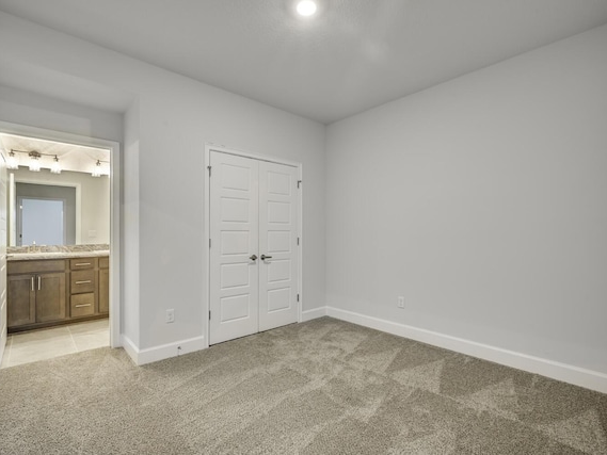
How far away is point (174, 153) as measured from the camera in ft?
10.2

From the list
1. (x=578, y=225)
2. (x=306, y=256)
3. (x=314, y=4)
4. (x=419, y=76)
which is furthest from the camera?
(x=306, y=256)

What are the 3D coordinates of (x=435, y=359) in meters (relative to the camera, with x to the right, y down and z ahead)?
(1.25, 1.25, 3.07)

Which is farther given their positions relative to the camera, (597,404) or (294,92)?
(294,92)

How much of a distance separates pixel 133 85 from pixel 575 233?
396 cm

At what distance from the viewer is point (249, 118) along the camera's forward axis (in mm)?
3734

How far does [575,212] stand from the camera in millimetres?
2631

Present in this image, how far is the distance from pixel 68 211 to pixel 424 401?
5249 mm

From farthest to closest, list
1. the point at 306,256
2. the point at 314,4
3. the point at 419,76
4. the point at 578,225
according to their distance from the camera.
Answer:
the point at 306,256 > the point at 419,76 > the point at 578,225 > the point at 314,4

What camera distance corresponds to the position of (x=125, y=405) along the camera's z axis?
7.24 feet

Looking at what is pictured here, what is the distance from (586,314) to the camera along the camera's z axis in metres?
2.59

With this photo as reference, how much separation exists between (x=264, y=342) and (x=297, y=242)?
1.37m

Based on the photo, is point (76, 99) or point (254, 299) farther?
point (254, 299)

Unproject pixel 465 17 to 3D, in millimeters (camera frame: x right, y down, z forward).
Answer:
(1183, -1539, 2377)

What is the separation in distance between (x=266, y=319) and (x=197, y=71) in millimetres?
2839

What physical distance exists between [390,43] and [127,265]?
127 inches

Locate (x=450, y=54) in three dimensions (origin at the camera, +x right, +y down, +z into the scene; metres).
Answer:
(1.30, -1.53, 2.87)

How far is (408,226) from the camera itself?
12.2ft

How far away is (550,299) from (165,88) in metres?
3.94

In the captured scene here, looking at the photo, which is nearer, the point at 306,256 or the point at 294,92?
the point at 294,92

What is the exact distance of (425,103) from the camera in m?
3.56

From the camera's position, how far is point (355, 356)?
3130 millimetres

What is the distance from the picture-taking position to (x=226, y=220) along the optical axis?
3541mm
